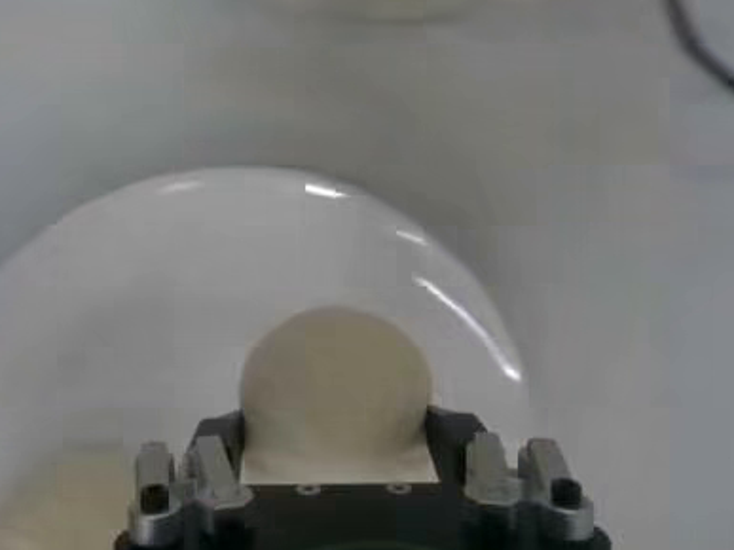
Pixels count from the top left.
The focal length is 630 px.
1. Say the depth of the spot at [279, 16]. In millimetres, please.
331 mm
2. Is the spot at [401, 302] less than 140 mm away from where the picture was taken?
nope
3. I'd like the distance from the camera to the spot at [128, 74]. In millimetres, please.
305 mm
4. Please tell me the depth of the spot at [10, 272] as seen from the camera. In millimetres, please.
265 mm
5. If you measured from the camera, how much farther would the spot at [689, 480] be than the spot at [160, 277]? In millimetres, please.
120 mm
6. Tell me the distance from the viewpoint to the spot at [363, 135]. In millimetres, please.
346 mm
7. Between the spot at [160, 277] and the spot at [10, 272], how far is it? In millimetres, please.
67 mm
